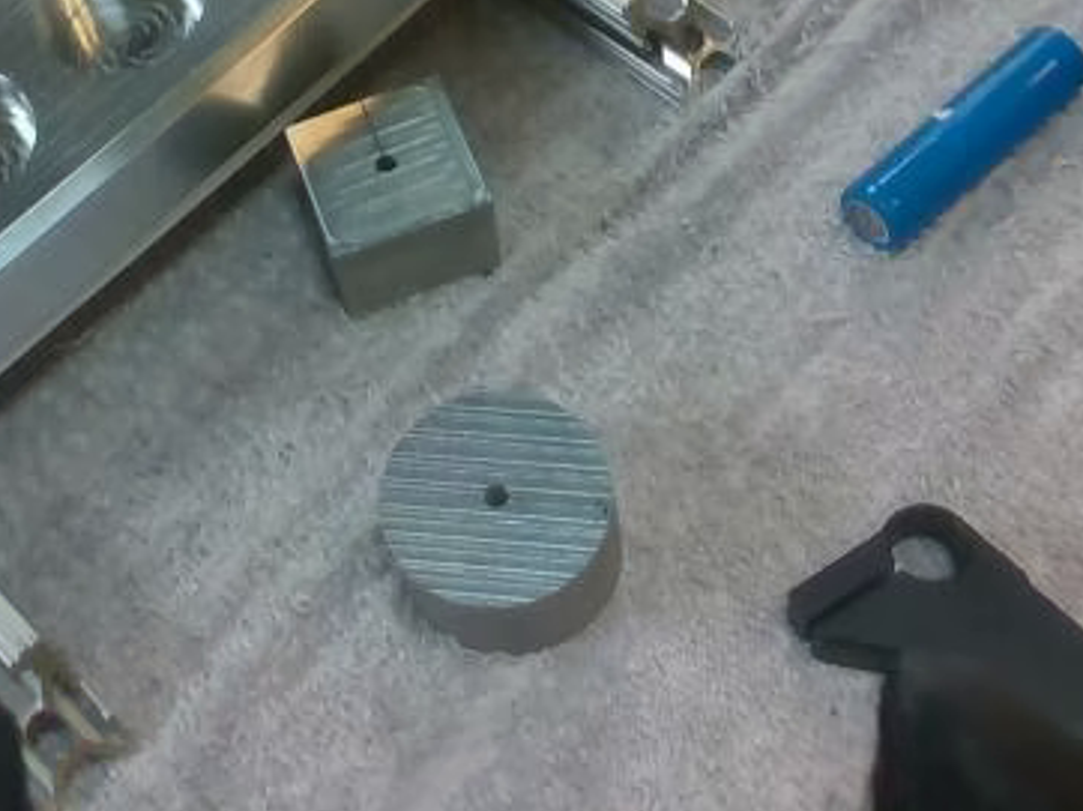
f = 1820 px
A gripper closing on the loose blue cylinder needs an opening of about 0.02 m.
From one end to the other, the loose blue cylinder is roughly 0.07 m.
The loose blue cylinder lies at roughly 0.42 m from the camera.
